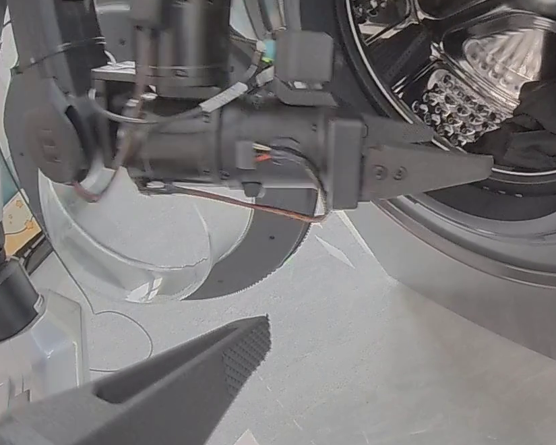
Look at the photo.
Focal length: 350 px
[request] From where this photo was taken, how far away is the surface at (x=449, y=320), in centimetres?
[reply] Its depth is about 58.0 cm.
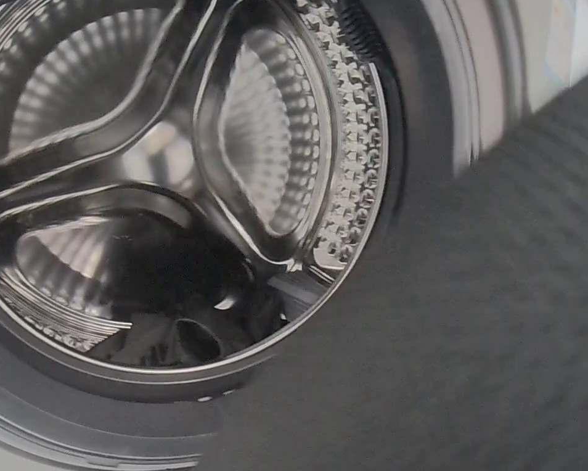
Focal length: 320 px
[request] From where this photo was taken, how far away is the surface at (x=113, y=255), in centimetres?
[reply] Its depth is about 39.8 cm.
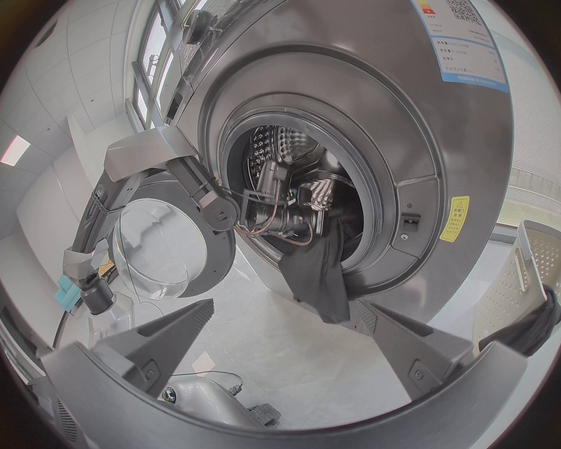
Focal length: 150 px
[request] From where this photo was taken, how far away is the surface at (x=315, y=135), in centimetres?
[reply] Its depth is about 14.6 cm.
